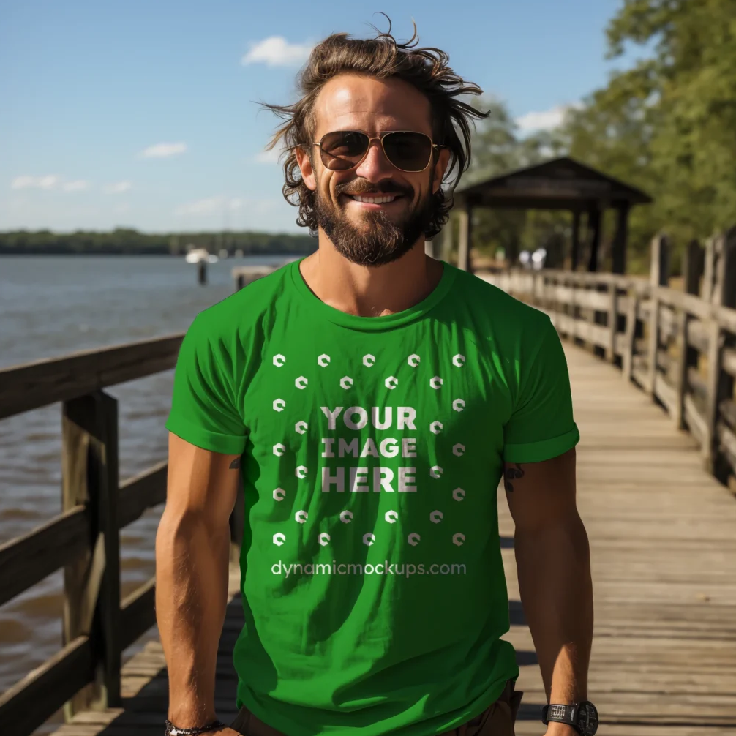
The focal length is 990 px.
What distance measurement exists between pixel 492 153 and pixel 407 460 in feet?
263

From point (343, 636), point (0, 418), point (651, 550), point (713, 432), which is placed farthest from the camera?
point (713, 432)

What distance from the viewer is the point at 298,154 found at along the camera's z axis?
1.95m

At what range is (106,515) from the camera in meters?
3.30

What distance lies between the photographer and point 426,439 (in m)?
1.66

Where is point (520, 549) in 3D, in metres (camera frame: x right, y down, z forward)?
(0.29, 0.34, 1.85)

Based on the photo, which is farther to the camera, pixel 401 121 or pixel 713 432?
pixel 713 432

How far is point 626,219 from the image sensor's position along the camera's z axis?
20.0 m

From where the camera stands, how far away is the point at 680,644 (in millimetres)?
3975

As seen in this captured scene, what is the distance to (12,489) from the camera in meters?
10.2

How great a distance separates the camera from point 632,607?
4.38 meters

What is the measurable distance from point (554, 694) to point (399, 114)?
1069 mm

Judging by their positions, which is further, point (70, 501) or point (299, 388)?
point (70, 501)

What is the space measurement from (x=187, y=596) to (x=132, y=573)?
5.56 m

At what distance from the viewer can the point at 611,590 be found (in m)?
4.58

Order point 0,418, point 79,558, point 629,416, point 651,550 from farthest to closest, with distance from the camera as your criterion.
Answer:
point 629,416
point 651,550
point 79,558
point 0,418

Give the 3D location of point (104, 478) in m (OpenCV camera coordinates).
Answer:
(-0.87, 0.37, 3.28)

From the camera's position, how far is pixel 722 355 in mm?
7129

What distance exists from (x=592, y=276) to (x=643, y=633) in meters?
12.5

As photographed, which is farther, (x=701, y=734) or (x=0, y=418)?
(x=701, y=734)

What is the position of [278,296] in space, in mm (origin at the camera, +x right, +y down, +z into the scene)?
(-161, -128, 1776)

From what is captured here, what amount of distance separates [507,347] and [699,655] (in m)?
2.67

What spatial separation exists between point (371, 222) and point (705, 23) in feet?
104
